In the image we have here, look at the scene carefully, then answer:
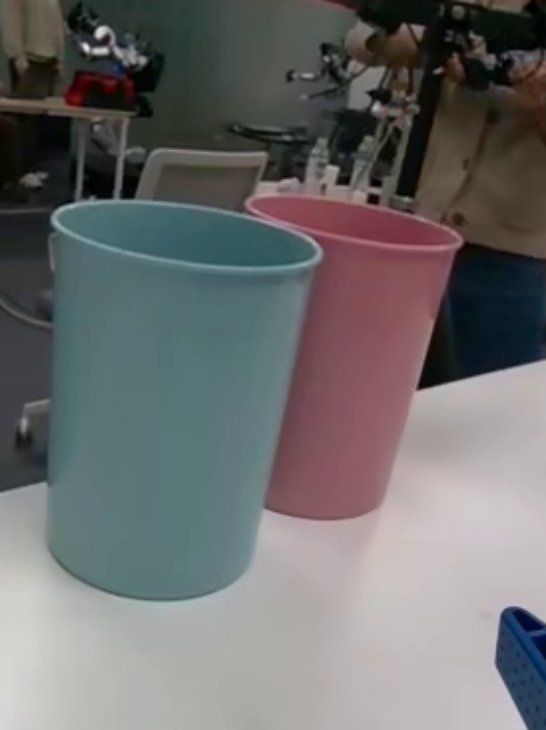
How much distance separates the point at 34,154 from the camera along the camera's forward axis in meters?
4.804

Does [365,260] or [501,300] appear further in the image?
[501,300]

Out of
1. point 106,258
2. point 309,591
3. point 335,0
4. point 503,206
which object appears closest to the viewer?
point 106,258

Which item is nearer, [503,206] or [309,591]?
[309,591]

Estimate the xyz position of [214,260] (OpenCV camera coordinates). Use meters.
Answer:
(-0.040, -0.069, 0.527)

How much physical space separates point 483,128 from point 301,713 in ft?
4.241

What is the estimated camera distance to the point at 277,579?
50.1 centimetres

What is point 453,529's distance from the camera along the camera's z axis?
610 mm

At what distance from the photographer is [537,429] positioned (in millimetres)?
843

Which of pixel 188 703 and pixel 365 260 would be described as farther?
pixel 365 260

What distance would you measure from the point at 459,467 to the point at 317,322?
0.274 metres

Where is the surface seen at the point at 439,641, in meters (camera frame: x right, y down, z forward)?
(0.101, 0.169, 0.474)

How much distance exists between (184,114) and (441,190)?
181.56 inches

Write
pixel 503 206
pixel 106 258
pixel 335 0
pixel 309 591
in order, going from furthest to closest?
pixel 335 0, pixel 503 206, pixel 309 591, pixel 106 258

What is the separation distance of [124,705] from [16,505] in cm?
19.4

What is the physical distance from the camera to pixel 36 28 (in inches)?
165.08

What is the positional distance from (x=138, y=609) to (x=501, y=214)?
1.217 meters

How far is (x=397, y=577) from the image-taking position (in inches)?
20.90

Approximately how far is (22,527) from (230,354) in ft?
0.687

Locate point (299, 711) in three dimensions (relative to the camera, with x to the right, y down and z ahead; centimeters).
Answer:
(1.4, 18.0, 39.7)

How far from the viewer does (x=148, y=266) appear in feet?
1.205

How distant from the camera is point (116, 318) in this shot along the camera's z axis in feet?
1.258

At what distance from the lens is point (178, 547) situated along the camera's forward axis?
444mm
